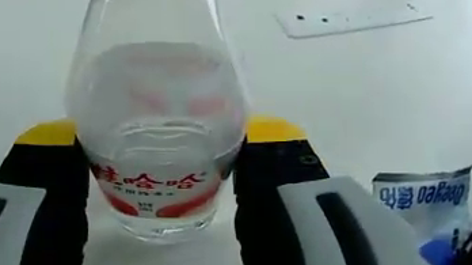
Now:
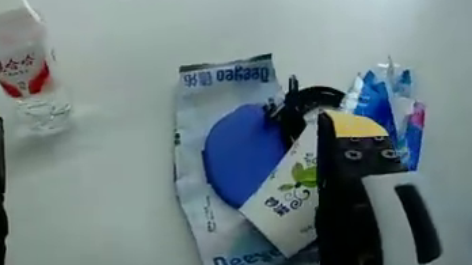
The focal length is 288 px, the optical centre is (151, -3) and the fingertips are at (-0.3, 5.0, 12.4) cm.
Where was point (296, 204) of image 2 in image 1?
out of view
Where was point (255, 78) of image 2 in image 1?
[450, 199]
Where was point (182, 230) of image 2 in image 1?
out of view
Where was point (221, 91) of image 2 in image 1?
[418, 216]
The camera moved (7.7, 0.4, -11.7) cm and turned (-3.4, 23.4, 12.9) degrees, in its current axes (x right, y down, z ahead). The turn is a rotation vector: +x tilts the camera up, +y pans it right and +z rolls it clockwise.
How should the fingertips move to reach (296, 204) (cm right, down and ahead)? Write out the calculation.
In image 1: out of view, so can't triangulate
Estimated depth ≈ 11.5 cm
Right of the camera ≈ 8.1 cm
Down from the camera ≈ 11.6 cm
From the fingertips = (right, down, depth) - fingertips = (8.1, 11.6, 11.5) - (-0.3, 5.0, 12.4) = (8.4, 6.6, -0.9) cm
Between the fingers? no
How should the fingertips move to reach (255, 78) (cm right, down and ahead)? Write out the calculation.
In image 1: (450, 199)
Lens distortion: too large to triangulate
Estimated depth ≈ 27.4 cm
Right of the camera ≈ 10.7 cm
Down from the camera ≈ 8.2 cm
From the fingertips = (right, down, depth) - fingertips = (10.7, 8.2, 27.4) - (-0.3, 5.0, 12.4) = (11.0, 3.2, 15.0) cm
Between the fingers? no
